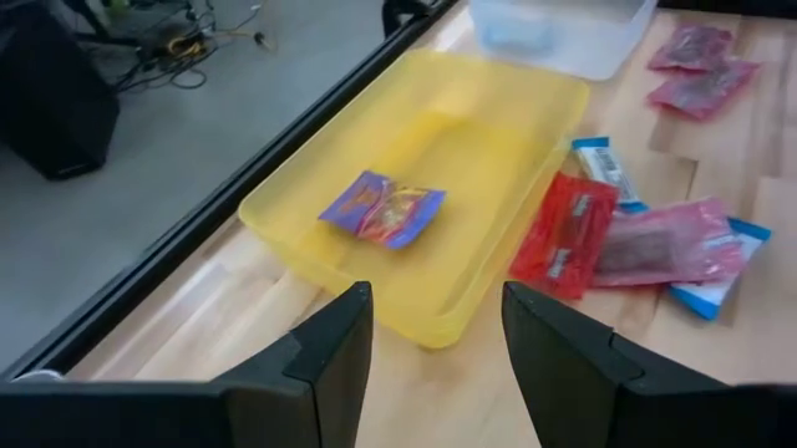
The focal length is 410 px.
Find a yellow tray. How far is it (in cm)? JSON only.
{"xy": [499, 137], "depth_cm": 40.5}
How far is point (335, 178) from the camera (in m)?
0.387
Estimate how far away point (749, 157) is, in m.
0.344
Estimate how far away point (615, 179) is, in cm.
33.6
